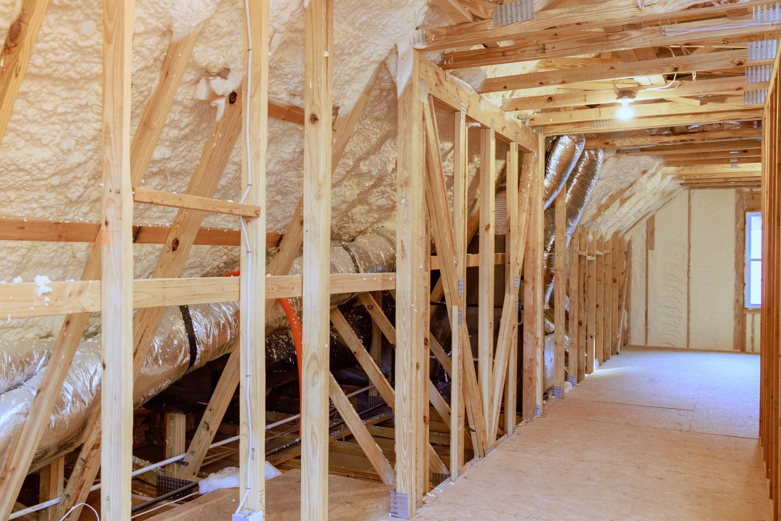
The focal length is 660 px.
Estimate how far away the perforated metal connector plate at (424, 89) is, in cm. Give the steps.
Opposite edges: (423, 79), (423, 102)
Actual span ≈ 11.4 cm
Span in the image = 102 - 79 = 23 px
Depth = focal length * actual span / span in the image = 660 * 11.4 / 23 = 327.1 cm
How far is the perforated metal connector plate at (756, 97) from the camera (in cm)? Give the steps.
Opposite edges: (743, 97), (766, 95)
Actual span ≈ 15.3 cm
Span in the image = sqrt((766 - 743)^2 + (97 - 95)^2) = 23 px
Depth = focal length * actual span / span in the image = 660 * 15.3 / 23 = 439.0 cm
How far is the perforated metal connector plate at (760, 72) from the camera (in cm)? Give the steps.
Opposite edges: (745, 74), (771, 72)
Actual span ≈ 14.8 cm
Span in the image = sqrt((771 - 745)^2 + (74 - 72)^2) = 26 px
Depth = focal length * actual span / span in the image = 660 * 14.8 / 26 = 375.7 cm
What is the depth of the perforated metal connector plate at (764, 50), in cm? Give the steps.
Opposite edges: (748, 50), (777, 49)
Actual span ≈ 14.6 cm
Span in the image = sqrt((777 - 748)^2 + (50 - 49)^2) = 29 px
Depth = focal length * actual span / span in the image = 660 * 14.6 / 29 = 332.3 cm
